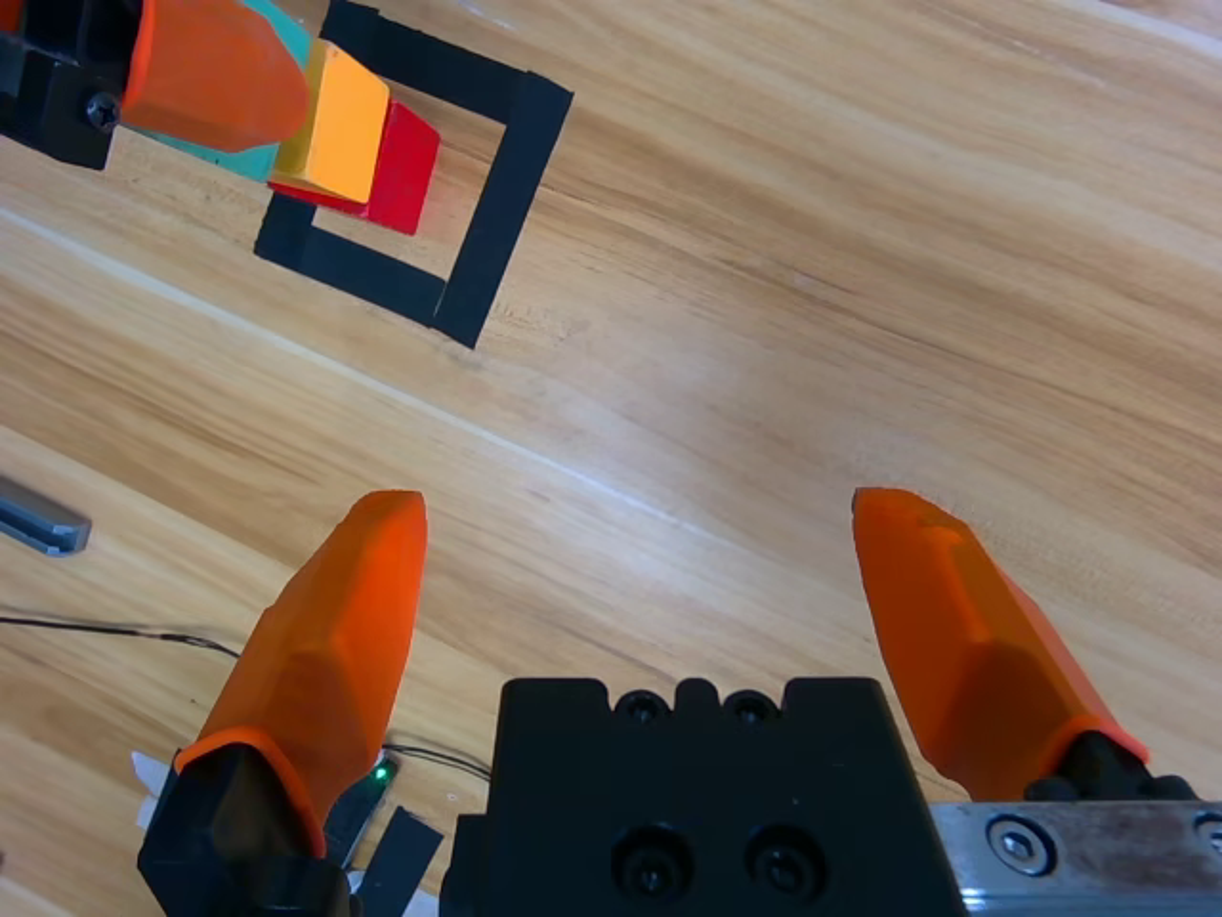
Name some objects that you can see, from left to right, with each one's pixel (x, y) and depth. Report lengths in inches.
1. gray metal bar: [27, 516], 12.9 in
2. teal block: [254, 163], 7.6 in
3. yellow block: [335, 151], 8.8 in
4. red block: [407, 155], 10.4 in
5. black tape square: [531, 111], 10.9 in
6. gray metal bar: [1020, 858], 2.8 in

